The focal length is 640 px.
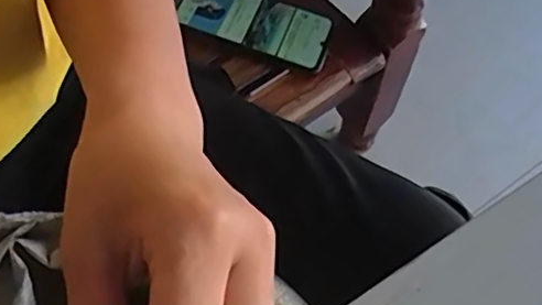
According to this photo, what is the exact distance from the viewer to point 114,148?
0.215m

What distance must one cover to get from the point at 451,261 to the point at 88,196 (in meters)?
0.179

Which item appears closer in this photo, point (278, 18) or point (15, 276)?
point (15, 276)

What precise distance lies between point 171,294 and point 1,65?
0.756ft

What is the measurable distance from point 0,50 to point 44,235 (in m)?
0.152

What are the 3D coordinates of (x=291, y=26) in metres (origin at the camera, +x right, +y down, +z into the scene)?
(0.021, -0.134, 0.684)

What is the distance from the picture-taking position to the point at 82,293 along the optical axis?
7.82 inches

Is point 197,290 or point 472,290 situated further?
point 472,290

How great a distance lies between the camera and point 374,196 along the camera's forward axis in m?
0.422

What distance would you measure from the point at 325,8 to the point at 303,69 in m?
0.102

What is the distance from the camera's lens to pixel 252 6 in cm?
69.2

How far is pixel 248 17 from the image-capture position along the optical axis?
696 millimetres

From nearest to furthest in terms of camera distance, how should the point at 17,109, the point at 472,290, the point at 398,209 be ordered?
the point at 472,290, the point at 17,109, the point at 398,209

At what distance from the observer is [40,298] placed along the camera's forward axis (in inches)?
16.89

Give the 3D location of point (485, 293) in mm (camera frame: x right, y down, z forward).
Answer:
(99, 65, 301)

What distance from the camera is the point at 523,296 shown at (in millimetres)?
302

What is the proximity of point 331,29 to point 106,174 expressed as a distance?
519 millimetres

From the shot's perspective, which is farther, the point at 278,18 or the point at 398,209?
the point at 278,18

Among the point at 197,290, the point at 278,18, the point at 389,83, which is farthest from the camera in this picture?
the point at 389,83

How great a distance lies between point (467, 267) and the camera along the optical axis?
30.7cm

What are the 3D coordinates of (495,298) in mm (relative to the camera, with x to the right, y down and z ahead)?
(104, 68, 301)

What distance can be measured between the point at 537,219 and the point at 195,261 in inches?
8.38

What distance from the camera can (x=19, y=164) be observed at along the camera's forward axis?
1.499ft
